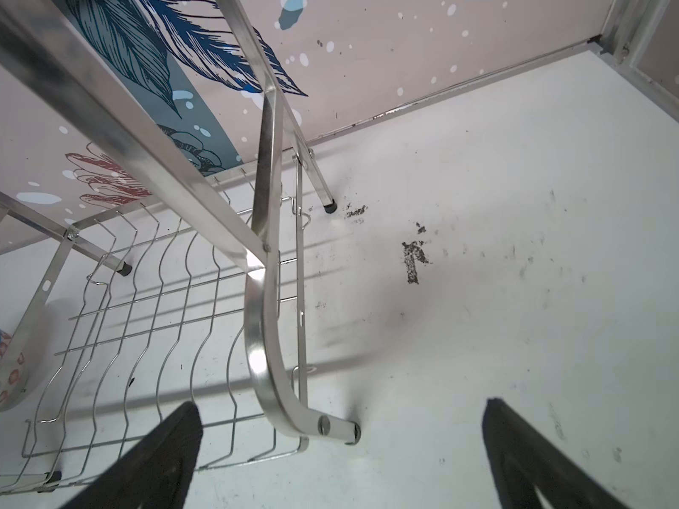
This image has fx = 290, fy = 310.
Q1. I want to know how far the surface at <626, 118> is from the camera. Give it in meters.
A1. 0.299 meters or so.

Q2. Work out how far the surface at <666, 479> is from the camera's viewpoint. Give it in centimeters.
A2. Maybe 17.4 centimeters.

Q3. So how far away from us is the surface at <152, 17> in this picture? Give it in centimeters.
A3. The camera is 33.8 centimeters from the surface at <152, 17>.

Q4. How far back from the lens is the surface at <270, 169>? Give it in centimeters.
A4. Its depth is about 18.2 centimeters.

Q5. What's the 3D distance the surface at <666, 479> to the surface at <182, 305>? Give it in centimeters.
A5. About 43.2 centimeters, straight-line.

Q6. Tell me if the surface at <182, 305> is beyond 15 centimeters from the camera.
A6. yes

